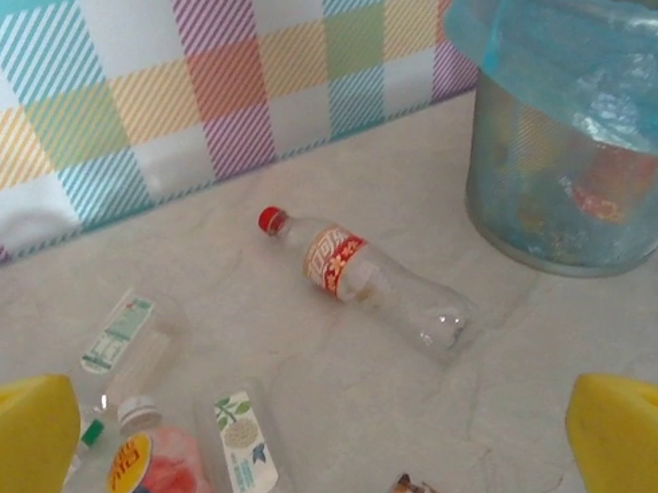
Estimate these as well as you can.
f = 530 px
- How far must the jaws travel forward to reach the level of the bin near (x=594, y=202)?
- 0.350 metres
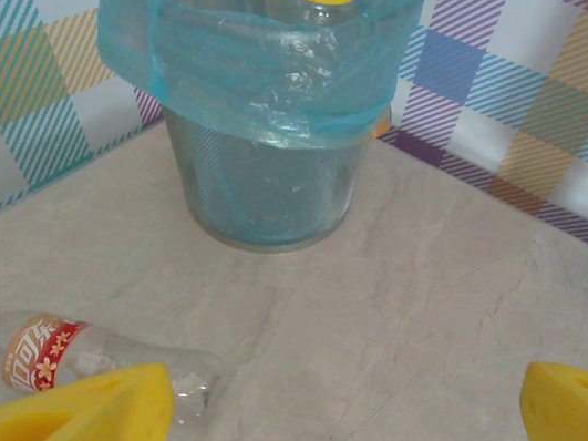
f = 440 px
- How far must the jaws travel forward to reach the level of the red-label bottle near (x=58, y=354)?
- 0.192 metres
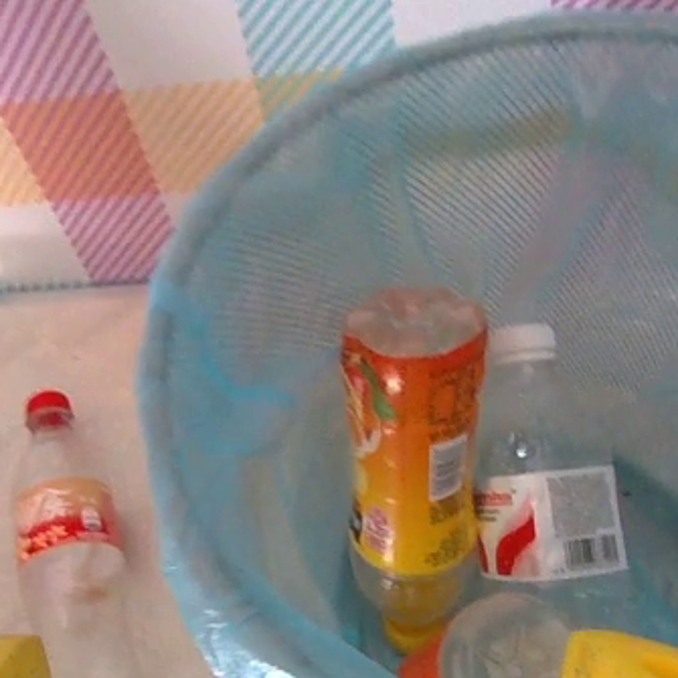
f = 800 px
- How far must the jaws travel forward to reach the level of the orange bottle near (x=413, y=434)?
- 0.205 metres
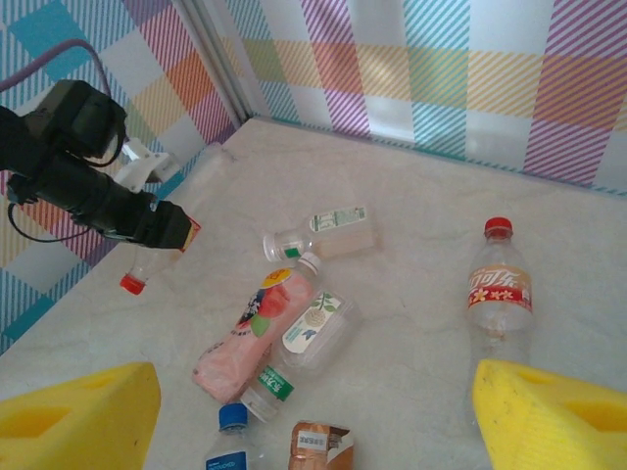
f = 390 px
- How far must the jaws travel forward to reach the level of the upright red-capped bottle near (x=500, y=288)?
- 0.258 metres
